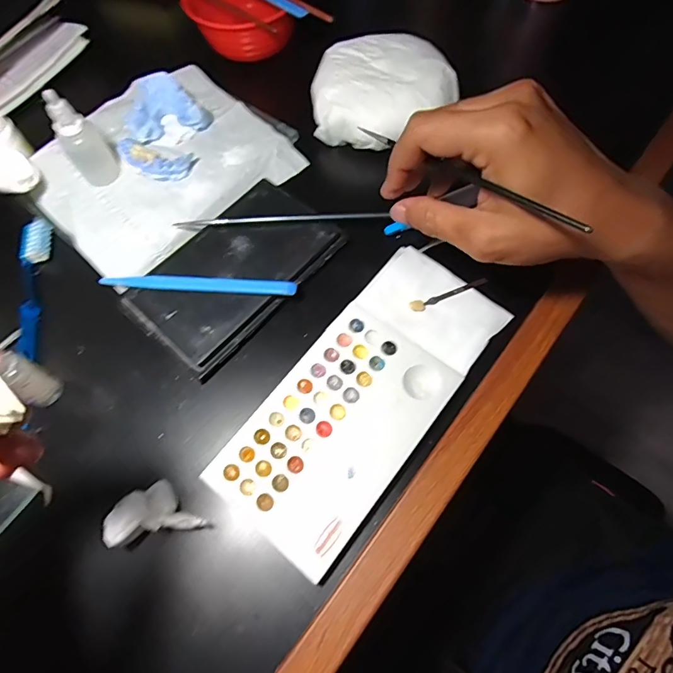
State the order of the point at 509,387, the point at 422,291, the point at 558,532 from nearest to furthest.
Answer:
the point at 509,387
the point at 422,291
the point at 558,532

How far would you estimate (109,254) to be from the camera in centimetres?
33.5

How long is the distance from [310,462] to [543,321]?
0.613ft

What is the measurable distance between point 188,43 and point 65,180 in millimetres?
284

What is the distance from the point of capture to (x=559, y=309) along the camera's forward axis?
0.307m

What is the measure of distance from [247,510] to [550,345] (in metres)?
0.226

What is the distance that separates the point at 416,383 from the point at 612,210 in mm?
144

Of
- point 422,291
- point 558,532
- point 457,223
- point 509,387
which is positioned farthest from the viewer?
point 558,532

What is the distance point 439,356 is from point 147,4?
532mm

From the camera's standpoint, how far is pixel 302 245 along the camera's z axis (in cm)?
33.4

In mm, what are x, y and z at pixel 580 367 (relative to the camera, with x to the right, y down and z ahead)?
(556, 70, 1004)

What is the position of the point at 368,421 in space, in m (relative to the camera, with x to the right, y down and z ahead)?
(0.020, 0.053, 0.276)

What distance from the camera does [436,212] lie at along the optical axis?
26.1cm

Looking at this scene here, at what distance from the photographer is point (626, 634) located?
32.3cm

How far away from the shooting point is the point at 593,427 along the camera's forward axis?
1027mm

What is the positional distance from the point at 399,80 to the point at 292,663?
0.410 meters

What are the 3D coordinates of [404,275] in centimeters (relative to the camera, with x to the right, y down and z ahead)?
(5.0, -4.5, 32.4)

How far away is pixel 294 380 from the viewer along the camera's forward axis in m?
0.290

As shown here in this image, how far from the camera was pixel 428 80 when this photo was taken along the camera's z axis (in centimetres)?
35.8

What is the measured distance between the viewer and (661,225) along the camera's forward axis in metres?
0.231

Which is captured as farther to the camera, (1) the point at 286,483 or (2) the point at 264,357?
(2) the point at 264,357

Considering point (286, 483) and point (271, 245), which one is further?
point (271, 245)

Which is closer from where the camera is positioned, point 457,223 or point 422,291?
point 457,223
